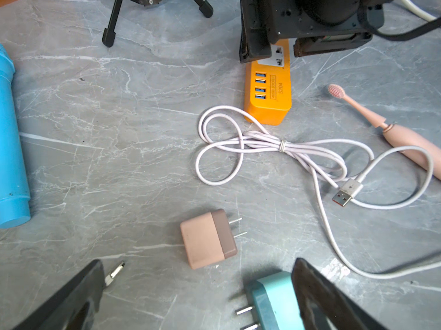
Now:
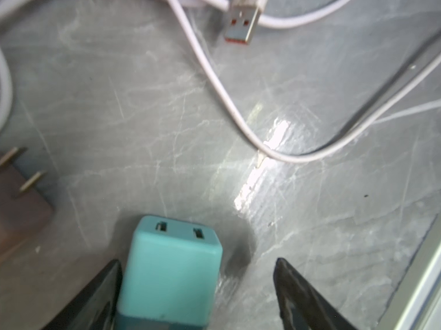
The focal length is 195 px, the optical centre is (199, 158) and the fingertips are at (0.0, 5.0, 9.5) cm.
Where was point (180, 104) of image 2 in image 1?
[303, 227]
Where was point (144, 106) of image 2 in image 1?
[286, 220]
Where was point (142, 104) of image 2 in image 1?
[285, 219]
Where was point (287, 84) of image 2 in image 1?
[361, 240]
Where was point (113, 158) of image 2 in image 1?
[266, 238]
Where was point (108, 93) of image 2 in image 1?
[272, 208]
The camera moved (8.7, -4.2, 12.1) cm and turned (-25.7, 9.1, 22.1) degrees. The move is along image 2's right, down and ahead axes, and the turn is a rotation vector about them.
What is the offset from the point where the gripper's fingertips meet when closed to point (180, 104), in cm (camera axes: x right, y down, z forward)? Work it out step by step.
Match in image 1: (303, 227)
Lens distortion: small
Corrected for the turn = (303, 227) rotated by (25.7, -9.1, -22.1) degrees = (266, 102)
Disparity in x = 266 − 180 = 86 px
Pixels from centre = 266 − 199 = 67 px
Depth = (focal length × move right − pixels from centre × move ahead) ÷ disparity = (195 × 8.7 − 67 × 12.1) ÷ 86 = (1696.5 − 810.7) ÷ 86 = 885.8 ÷ 86 = 10.3 cm
Right of the camera ≈ -1.0 cm
Down from the camera ≈ -2.7 cm
Offset = (right, down, depth) − fingertips = (-1.0, -2.7, 10.3) − (0.0, 5.0, 9.5) = (-1.0, -7.7, 0.8) cm
If I closed now, would that point be between the fingertips? no
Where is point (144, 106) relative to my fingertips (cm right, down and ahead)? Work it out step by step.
Match in image 1: (286, 220)
Lens distortion: small
Corrected for the turn = (286, 220) rotated by (25.7, -9.1, -22.1) degrees = (250, 102)
Disparity in x = 250 − 144 = 106 px
Pixels from centre = 250 − 199 = 51 px
Depth = (focal length × move right − pixels from centre × move ahead) ÷ disparity = (195 × 8.7 − 51 × 12.1) ÷ 106 = (1696.5 − 617.1) ÷ 106 = 1079.4 ÷ 106 = 10.2 cm
Right of the camera ≈ -2.9 cm
Down from the camera ≈ -2.5 cm
Offset = (right, down, depth) − fingertips = (-2.9, -2.5, 10.2) − (0.0, 5.0, 9.5) = (-2.9, -7.5, 0.7) cm
If I closed now, would that point be between the fingertips? no
